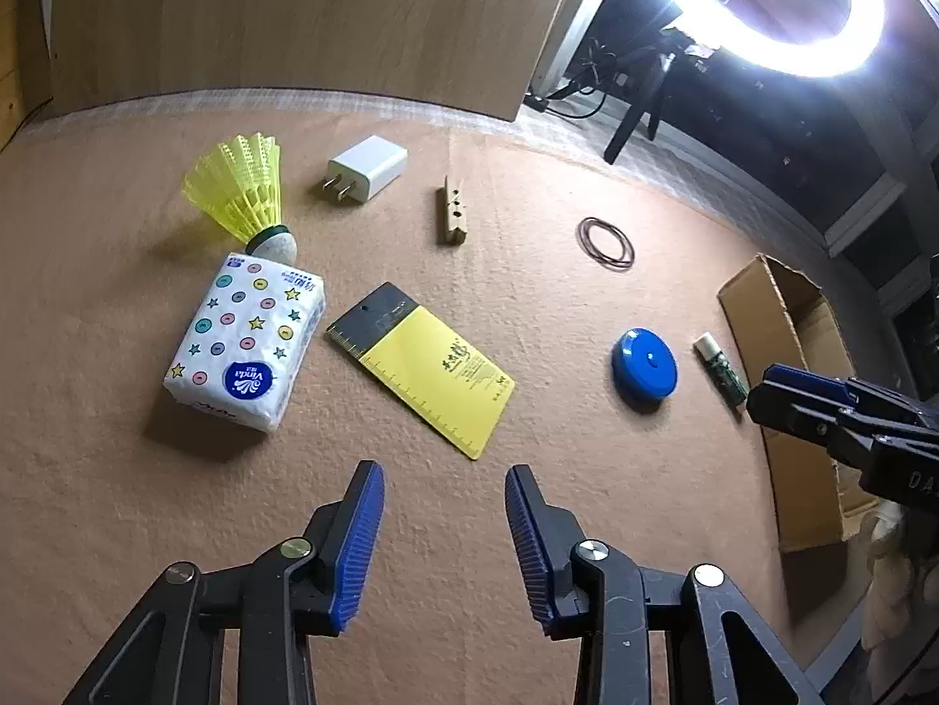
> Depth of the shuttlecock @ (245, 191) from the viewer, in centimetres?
18.0 cm
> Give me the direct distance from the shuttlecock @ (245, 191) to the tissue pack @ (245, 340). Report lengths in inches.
3.5 in
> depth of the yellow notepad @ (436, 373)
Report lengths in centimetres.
20.4 cm
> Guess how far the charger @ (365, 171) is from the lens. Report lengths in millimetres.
228 mm
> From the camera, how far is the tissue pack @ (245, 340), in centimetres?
15.6 cm
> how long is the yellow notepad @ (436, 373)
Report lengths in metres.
0.097 m
